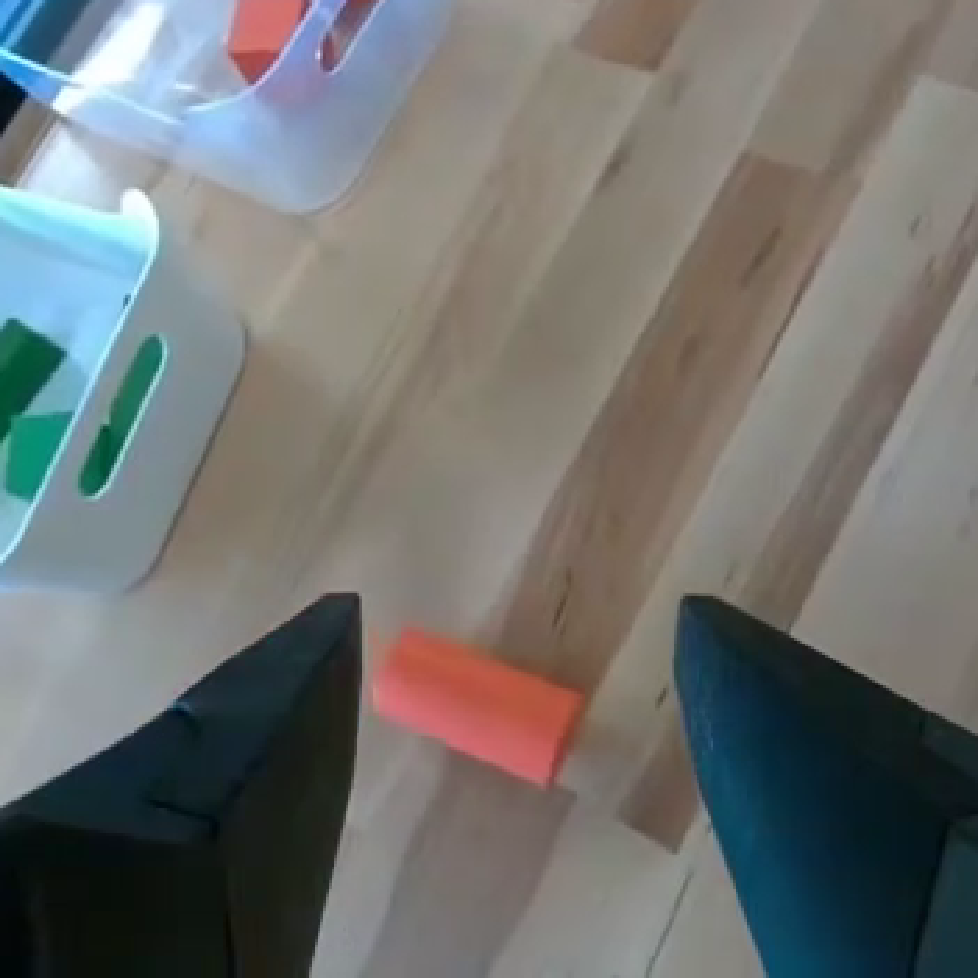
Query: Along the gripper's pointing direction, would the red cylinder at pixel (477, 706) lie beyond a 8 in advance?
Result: No
